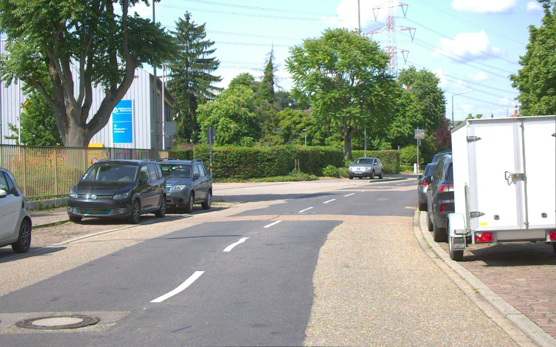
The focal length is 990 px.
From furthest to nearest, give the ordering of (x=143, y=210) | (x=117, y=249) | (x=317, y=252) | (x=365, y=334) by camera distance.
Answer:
(x=143, y=210) > (x=117, y=249) > (x=317, y=252) > (x=365, y=334)

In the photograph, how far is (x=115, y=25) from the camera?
1388 inches

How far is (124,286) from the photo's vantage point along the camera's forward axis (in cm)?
1200

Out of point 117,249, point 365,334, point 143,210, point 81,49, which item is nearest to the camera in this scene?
point 365,334

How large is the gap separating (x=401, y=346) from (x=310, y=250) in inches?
340

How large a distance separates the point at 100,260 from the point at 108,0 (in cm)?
2053

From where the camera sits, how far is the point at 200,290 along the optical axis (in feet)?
38.6

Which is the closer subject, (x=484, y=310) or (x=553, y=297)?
(x=484, y=310)

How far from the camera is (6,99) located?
6500 cm

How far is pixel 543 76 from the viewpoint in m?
37.4

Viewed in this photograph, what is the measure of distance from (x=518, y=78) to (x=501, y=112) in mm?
33539

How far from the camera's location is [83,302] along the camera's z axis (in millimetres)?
10723

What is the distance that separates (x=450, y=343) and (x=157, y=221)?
19478mm

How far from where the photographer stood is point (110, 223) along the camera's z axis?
84.0 feet

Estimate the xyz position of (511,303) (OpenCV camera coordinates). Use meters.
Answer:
(2.57, 1.45, 10.83)

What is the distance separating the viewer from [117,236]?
21.5 m

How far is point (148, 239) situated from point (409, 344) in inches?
489

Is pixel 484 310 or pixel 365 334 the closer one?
pixel 365 334

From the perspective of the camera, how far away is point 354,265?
14.5 meters

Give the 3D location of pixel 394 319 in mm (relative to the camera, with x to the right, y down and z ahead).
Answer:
(1143, 1436, 9569)

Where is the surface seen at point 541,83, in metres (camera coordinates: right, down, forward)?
(10.08, -3.27, 37.64)

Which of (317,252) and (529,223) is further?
(317,252)

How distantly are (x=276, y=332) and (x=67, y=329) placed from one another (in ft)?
6.41
